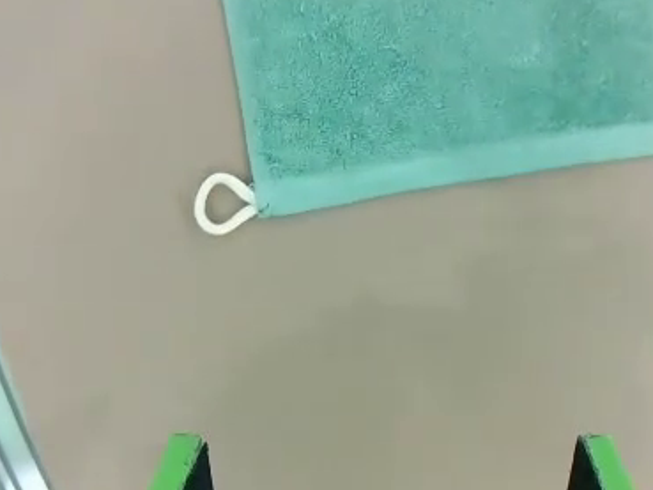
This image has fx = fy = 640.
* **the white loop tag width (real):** 2.8 centimeters
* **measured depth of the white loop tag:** 30.4 centimeters
